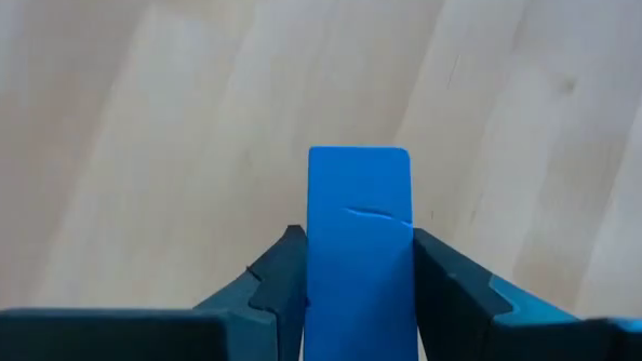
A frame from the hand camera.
does the camera sit more than 4 cm from pixel 396,156 -> Yes
Using depth, how far is pixel 363,338 from pixel 211,69? Report lengths in centimeters. Roughly is fine. Digits only. -> 16
Which sits further from the lens, pixel 494,117 or pixel 131,27? -> pixel 494,117
which one is more distant pixel 554,281 or pixel 211,69 -> pixel 554,281
